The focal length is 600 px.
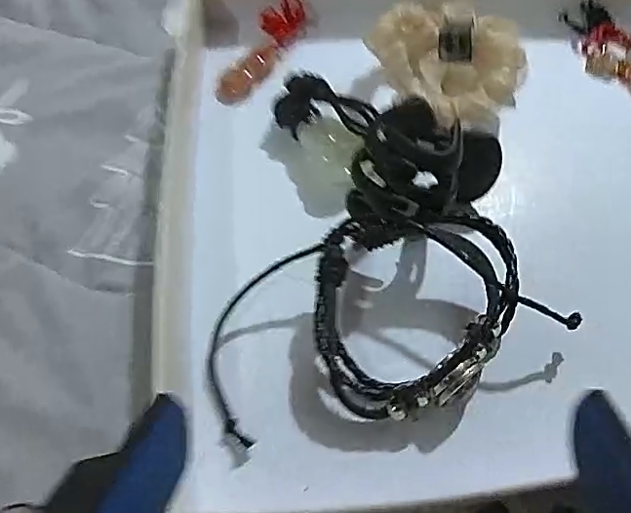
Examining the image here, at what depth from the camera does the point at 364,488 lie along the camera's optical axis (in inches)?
6.88

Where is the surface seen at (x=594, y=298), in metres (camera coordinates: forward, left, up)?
(0.207, -0.103, -0.016)

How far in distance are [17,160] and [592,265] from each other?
246 mm

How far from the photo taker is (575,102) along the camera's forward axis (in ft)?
0.85

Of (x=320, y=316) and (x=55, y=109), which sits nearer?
(x=320, y=316)

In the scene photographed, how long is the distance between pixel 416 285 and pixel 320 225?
0.04m

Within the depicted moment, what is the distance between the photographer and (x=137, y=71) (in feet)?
0.89

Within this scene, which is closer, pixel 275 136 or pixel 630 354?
pixel 630 354

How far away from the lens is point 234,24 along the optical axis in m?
0.28

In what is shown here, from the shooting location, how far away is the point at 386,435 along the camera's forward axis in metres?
0.18

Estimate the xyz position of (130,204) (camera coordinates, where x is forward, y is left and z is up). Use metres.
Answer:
(0.230, 0.074, 0.020)

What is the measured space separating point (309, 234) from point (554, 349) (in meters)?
0.10

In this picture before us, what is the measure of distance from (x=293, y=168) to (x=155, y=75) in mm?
88

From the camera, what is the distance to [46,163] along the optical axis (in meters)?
0.24

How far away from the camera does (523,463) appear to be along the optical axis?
17.6 cm

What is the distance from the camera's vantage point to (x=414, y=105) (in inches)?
7.76

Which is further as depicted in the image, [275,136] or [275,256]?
[275,136]
